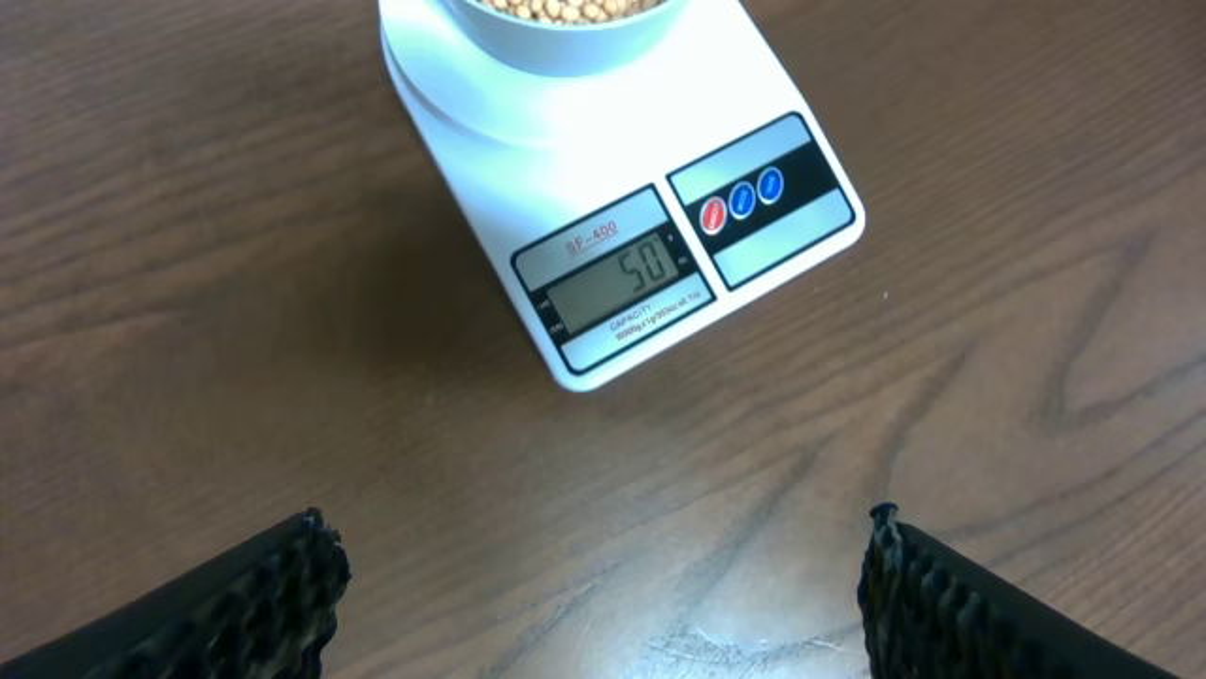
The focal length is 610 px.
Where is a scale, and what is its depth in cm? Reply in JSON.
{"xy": [647, 180], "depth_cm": 25.2}
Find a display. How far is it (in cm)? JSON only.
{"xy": [637, 270], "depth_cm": 24.9}
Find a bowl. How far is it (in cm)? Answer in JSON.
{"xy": [541, 48], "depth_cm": 20.7}
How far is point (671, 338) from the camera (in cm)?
24.8
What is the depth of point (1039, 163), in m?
0.292
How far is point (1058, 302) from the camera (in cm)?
27.9
